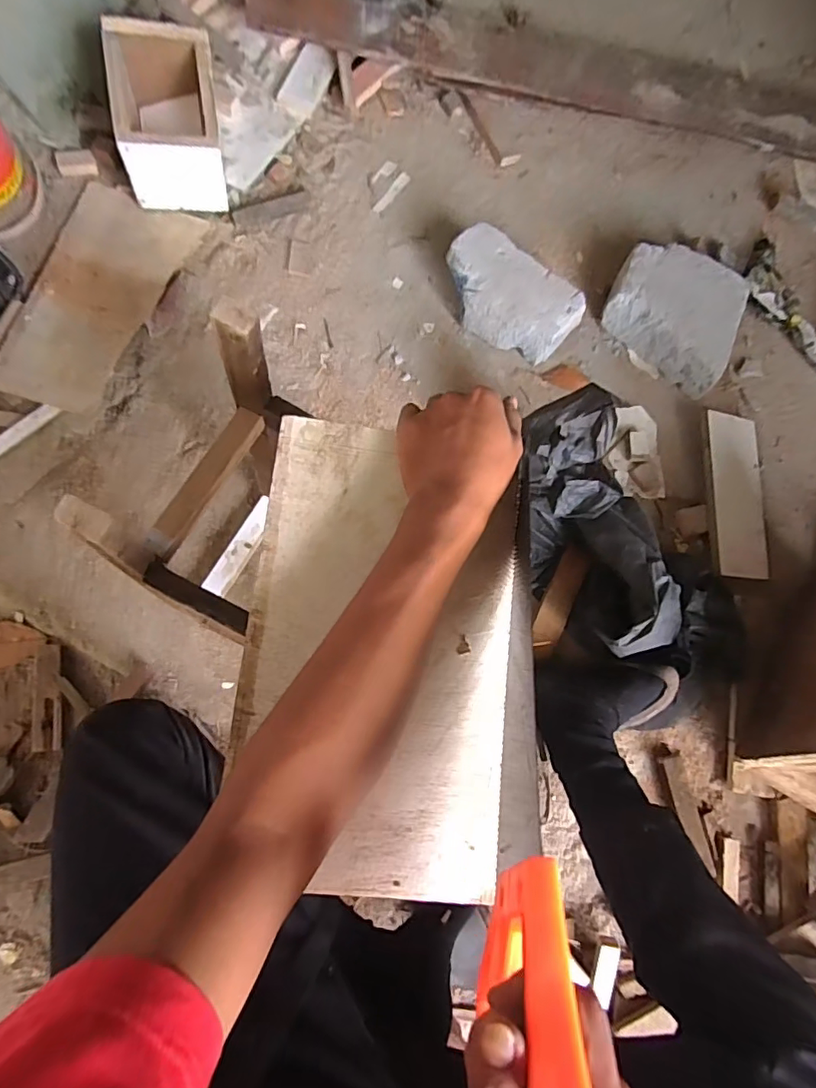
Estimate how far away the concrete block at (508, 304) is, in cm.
79.5
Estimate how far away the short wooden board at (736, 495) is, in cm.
80.7
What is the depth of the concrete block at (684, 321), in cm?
83.5
